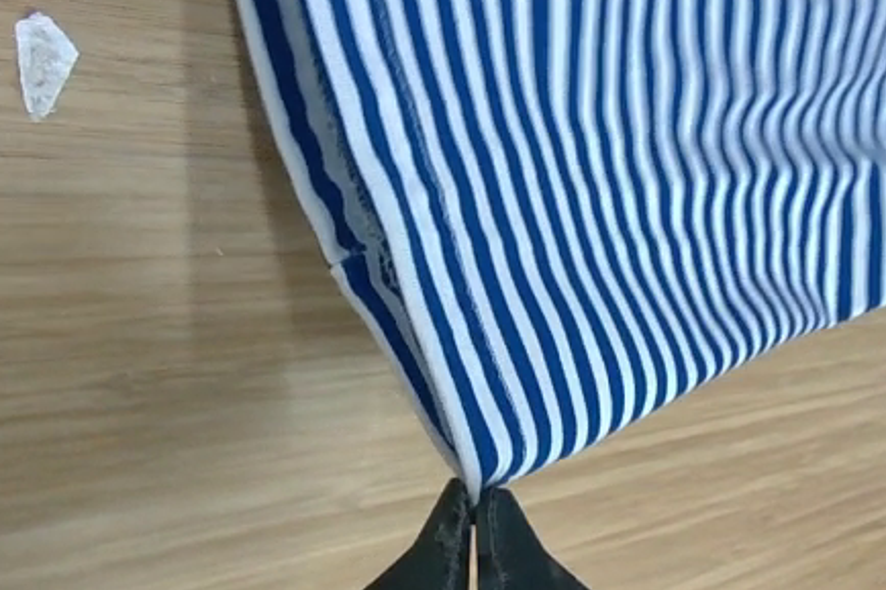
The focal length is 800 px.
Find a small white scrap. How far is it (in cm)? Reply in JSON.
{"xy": [45, 62], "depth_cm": 13.1}
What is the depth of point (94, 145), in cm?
13.9
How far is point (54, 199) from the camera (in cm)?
13.8
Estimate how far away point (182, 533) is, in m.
0.169
